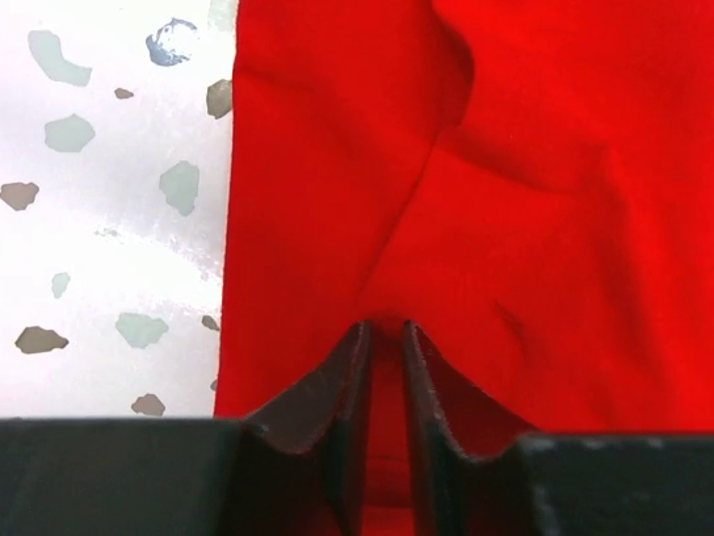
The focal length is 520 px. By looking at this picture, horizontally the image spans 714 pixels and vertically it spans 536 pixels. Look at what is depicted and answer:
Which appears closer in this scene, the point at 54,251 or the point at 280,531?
the point at 280,531

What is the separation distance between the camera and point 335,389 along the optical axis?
9.5 cm

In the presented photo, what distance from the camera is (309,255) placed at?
0.500ft

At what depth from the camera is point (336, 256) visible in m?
0.151

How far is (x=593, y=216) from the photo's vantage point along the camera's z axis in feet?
0.464

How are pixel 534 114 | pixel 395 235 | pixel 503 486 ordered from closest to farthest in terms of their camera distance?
pixel 503 486 → pixel 534 114 → pixel 395 235

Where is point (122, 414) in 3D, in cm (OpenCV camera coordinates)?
(-7.4, 4.7, 16.8)

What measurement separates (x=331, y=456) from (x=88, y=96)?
0.453 feet

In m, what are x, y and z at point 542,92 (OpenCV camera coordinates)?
(0.046, -0.043, 0.125)

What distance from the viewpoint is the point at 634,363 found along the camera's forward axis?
0.147m

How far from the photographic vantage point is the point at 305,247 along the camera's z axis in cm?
15.2

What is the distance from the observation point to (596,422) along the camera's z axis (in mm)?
154

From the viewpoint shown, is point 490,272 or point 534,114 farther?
point 490,272

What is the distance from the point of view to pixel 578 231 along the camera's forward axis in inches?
5.68

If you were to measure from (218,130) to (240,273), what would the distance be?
0.043m

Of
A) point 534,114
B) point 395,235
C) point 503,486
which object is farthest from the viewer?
point 395,235

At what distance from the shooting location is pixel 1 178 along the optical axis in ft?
0.515

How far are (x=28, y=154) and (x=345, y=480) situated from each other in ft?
0.452

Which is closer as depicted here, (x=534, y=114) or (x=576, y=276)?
(x=534, y=114)

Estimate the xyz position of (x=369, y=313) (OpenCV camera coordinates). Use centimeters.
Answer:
(0.4, 1.3, 15.1)

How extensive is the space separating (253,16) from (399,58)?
41mm

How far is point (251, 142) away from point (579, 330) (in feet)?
0.364

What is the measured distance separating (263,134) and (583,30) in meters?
0.091
